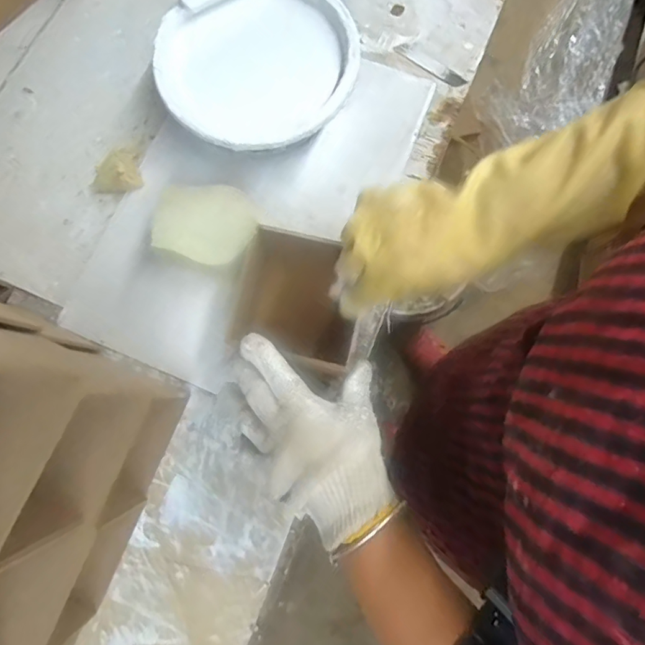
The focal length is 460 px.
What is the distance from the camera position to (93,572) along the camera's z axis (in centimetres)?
45.0

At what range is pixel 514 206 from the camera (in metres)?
0.304

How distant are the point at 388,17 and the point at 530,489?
23.81 inches

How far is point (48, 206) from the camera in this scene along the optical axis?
52.9 cm

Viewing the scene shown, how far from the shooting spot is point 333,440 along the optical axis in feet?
1.136

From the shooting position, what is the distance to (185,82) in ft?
1.534

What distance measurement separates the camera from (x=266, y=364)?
0.372 meters

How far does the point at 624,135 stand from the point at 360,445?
26.8cm

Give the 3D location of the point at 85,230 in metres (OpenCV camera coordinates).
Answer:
(-0.284, -0.112, 0.532)

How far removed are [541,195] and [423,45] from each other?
38.9cm

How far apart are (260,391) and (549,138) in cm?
28.1

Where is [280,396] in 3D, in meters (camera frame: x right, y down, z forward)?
(-0.033, 0.057, 0.365)

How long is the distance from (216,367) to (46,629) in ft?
0.829

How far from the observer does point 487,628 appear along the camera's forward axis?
0.302 m

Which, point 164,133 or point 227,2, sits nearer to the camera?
point 227,2

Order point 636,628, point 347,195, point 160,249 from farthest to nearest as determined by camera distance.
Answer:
1. point 347,195
2. point 160,249
3. point 636,628

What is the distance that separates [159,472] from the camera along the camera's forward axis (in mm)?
485

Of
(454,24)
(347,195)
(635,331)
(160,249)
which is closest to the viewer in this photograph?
(635,331)

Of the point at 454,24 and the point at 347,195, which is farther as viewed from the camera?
the point at 454,24

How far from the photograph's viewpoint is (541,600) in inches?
8.25

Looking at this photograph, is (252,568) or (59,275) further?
(59,275)

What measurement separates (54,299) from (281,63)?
0.378m

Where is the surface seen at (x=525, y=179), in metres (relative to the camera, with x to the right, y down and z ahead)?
(0.134, -0.095, 0.298)
